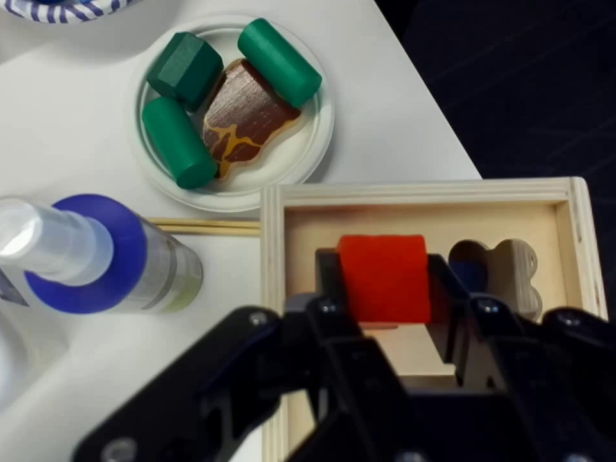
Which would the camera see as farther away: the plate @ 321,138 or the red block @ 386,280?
plate

